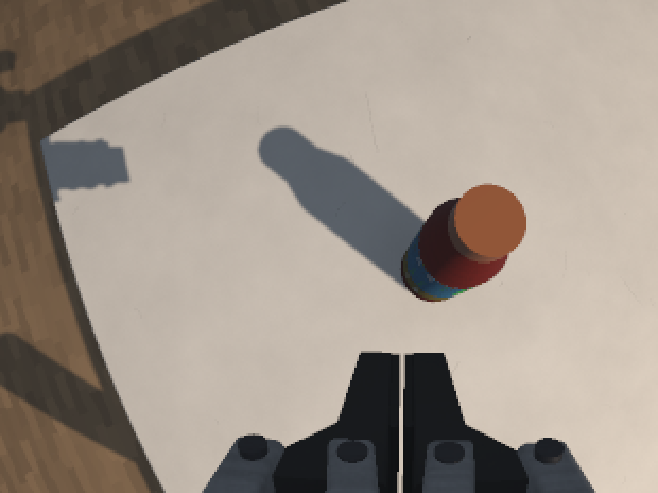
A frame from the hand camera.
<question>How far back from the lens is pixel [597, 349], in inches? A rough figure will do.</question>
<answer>12 in</answer>
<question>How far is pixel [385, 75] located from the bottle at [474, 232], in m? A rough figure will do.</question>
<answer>0.20 m</answer>
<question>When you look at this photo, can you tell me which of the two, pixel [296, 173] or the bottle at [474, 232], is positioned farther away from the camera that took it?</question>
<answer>pixel [296, 173]</answer>
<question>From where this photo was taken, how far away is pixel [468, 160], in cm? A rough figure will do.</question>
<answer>34 cm</answer>
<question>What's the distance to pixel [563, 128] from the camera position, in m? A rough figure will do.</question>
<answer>0.34 m</answer>
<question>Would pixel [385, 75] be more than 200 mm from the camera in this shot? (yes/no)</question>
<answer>yes</answer>
